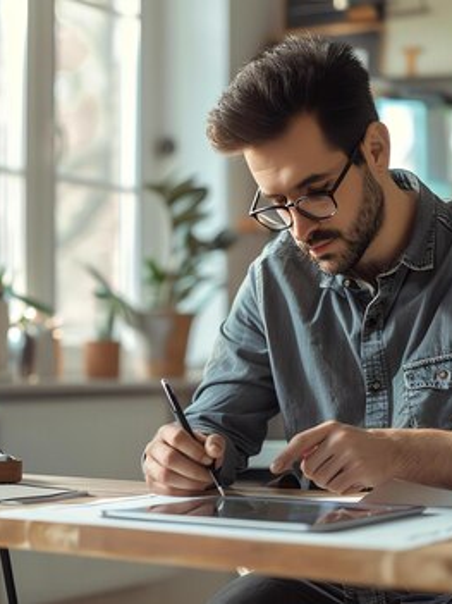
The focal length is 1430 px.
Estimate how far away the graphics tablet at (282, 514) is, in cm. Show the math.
Edge pixels: (103, 516), (423, 508)
Actual span ≈ 34.3 cm
Apparent span = √((423 - 103)² + (516 - 508)²) = 320 px
Depth = focal length × actual span / apparent span = 1430 × 34.3 / 320 = 153.3 cm
